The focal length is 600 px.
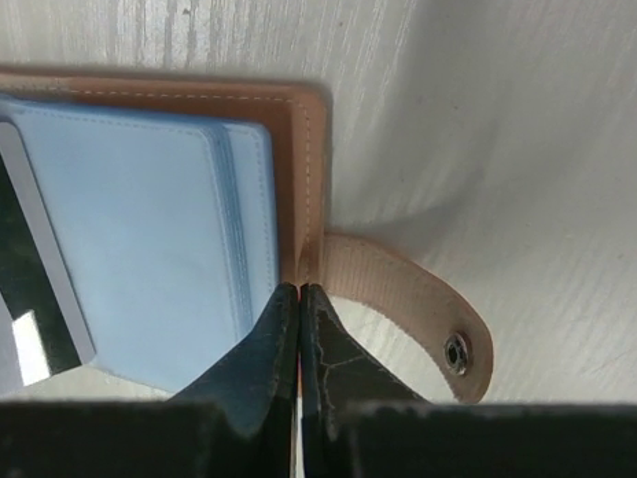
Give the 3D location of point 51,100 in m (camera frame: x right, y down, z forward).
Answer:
(-0.063, -0.033, 0.138)

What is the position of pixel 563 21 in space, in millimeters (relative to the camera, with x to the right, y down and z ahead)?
(48, -42, 115)

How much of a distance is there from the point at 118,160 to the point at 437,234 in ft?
0.261

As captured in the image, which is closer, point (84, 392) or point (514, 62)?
point (514, 62)

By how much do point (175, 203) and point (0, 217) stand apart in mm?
47

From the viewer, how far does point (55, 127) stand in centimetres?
13.7

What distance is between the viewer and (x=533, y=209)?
0.143m

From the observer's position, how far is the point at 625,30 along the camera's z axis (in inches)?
4.54

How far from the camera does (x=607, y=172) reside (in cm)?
13.5

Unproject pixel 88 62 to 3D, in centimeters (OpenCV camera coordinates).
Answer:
(-5.2, -4.0, 13.3)

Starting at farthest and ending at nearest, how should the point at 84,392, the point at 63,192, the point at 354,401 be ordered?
1. the point at 84,392
2. the point at 63,192
3. the point at 354,401

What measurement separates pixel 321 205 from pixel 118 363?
89mm

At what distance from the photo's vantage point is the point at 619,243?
0.479 feet

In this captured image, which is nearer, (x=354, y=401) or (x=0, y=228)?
(x=354, y=401)

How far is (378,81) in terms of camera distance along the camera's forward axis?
0.128 meters

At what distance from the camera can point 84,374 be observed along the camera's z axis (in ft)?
0.649

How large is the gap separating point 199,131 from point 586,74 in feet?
0.266

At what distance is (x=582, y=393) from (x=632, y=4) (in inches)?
4.57

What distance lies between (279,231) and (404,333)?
0.169 ft

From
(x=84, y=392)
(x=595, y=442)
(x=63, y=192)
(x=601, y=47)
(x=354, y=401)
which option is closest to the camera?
(x=595, y=442)

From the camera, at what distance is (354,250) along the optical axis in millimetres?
151

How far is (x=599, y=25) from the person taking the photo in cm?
11.5

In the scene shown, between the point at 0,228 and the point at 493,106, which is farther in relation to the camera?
the point at 0,228
